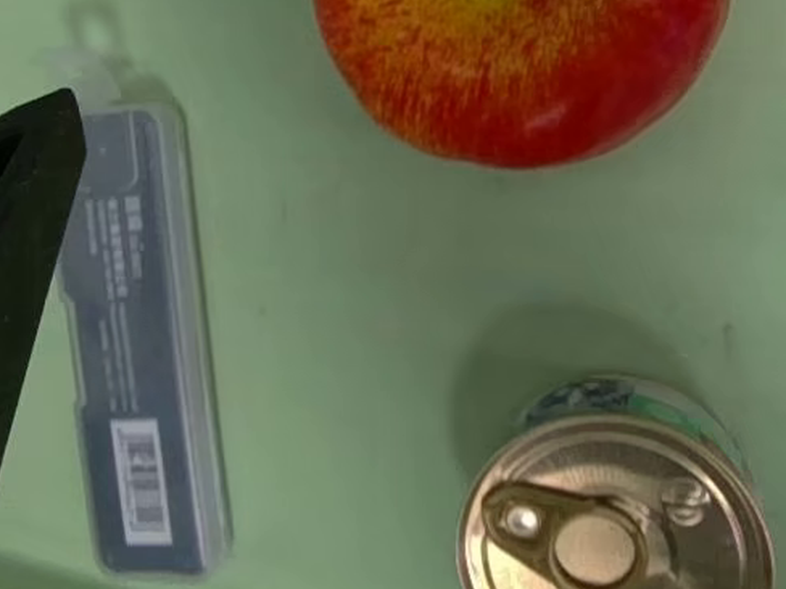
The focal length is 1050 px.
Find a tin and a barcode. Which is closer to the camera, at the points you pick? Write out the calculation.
Tin: pixel (611, 536), depth: about 22.0 cm
Barcode: pixel (139, 448), depth: about 27.0 cm
Comparison: 22.0 < 27.0
Closer to the camera: tin
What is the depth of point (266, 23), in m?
0.263
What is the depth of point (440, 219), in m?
0.256
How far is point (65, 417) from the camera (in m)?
0.292
